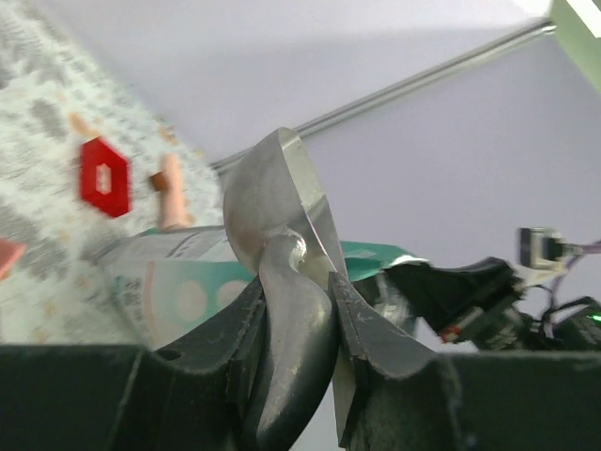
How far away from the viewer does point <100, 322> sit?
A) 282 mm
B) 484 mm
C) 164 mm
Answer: B)
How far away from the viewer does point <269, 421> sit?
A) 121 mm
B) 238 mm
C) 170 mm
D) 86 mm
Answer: D)
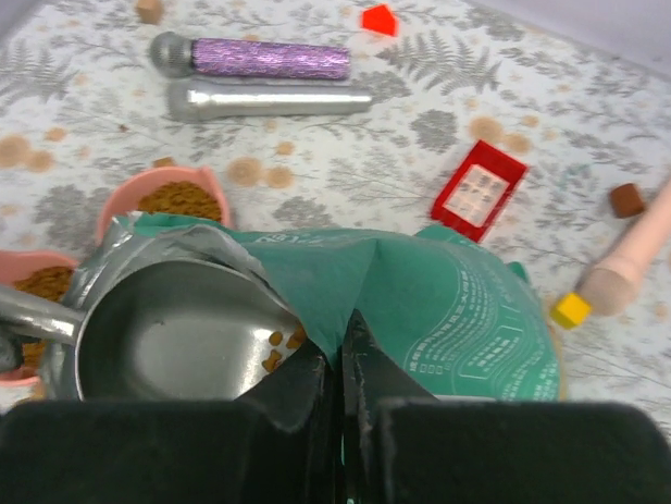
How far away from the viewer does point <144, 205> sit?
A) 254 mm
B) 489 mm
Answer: B)
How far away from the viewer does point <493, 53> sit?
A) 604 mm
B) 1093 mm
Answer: A)
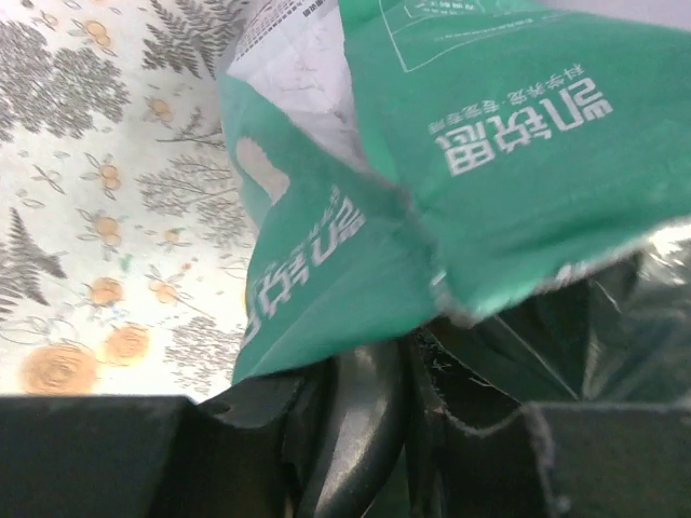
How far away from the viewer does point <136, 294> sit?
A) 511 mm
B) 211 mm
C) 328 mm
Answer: C)
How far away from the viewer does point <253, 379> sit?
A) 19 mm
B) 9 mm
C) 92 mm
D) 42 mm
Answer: C)
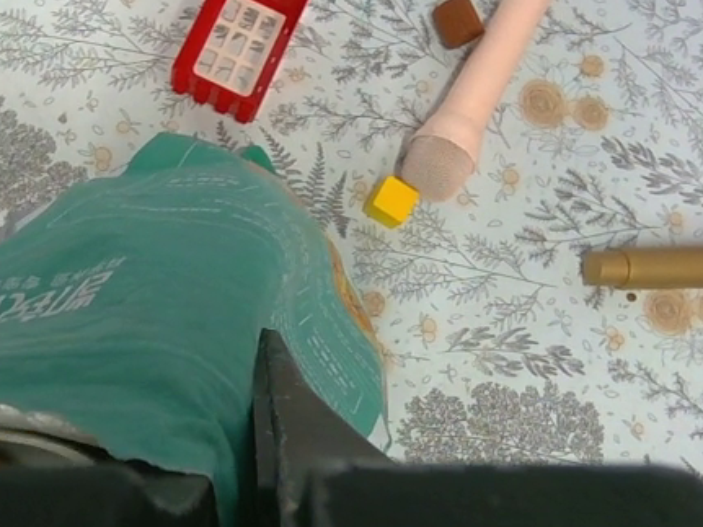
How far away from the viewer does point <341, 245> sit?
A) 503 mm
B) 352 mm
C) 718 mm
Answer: A)
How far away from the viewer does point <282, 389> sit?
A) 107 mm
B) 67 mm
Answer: A)
